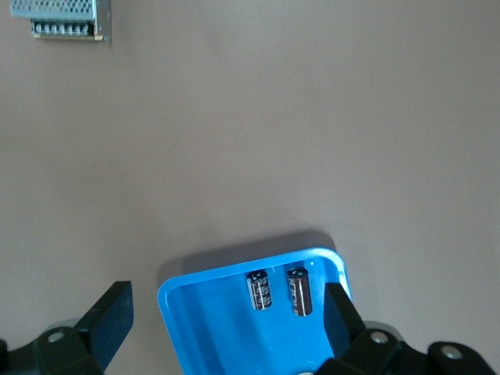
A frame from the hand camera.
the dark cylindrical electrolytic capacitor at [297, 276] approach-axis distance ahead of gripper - 0.27 metres
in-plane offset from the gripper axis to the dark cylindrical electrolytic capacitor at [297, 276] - right 0.08 metres, then down 0.10 metres
